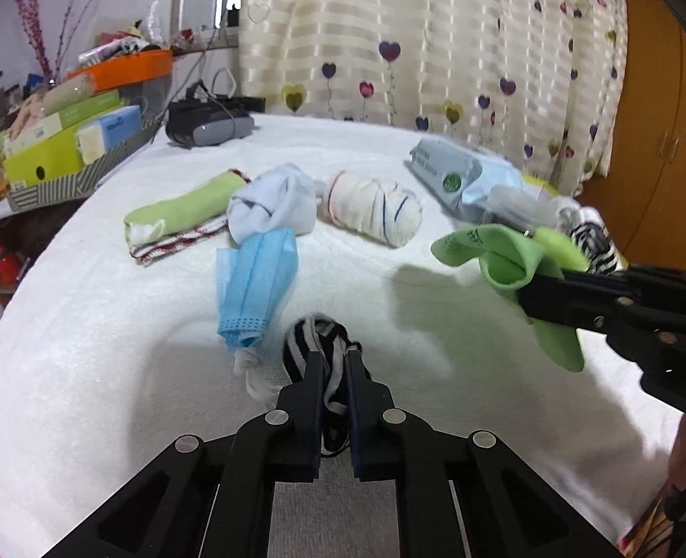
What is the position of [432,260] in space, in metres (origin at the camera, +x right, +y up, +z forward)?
(0.073, 0.015, 0.230)

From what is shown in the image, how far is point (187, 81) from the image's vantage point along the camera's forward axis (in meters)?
0.588

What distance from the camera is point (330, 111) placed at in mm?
665

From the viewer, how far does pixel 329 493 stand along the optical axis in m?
0.098

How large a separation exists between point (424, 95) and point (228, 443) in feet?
2.764

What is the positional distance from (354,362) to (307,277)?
0.098 m

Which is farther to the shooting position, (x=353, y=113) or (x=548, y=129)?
(x=548, y=129)

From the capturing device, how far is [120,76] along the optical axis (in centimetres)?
39.4

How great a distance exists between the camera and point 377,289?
0.196 meters

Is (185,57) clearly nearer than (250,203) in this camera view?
No

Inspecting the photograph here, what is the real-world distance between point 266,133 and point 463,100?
61.6 cm

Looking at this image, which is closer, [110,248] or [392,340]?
[392,340]

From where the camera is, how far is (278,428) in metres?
0.072

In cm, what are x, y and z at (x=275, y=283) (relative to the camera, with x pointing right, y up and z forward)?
(-3.4, -0.2, 14.4)

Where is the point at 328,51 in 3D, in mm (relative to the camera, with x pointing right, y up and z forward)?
(-28, 556, 553)

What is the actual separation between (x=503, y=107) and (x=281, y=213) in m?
0.978

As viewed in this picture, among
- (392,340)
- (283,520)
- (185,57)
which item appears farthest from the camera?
(185,57)

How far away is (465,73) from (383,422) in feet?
2.996

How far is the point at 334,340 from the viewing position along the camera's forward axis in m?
0.126

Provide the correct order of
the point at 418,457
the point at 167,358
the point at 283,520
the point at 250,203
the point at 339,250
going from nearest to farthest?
the point at 418,457 < the point at 283,520 < the point at 167,358 < the point at 250,203 < the point at 339,250

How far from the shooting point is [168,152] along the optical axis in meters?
0.364

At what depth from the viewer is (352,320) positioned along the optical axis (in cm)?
17.2

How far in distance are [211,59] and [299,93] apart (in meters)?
0.291
